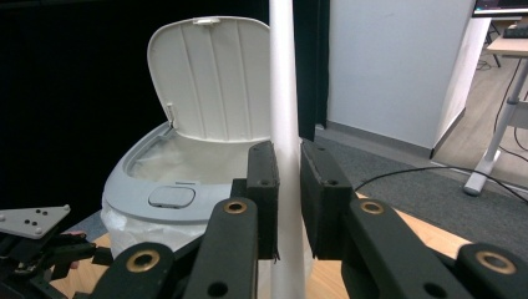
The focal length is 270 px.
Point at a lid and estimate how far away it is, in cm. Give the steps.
Location: (208, 54)
Opposite edges: (208, 18), (208, 140)
Size in pixels = 140 − 18 = 122 px
Real size ≈ 15.1 cm
Depth = focal length × real size / size in pixels = 270 × 15.1 / 122 = 33.4 cm
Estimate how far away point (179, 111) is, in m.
0.35
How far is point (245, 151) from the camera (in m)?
0.35
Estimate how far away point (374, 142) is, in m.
1.87
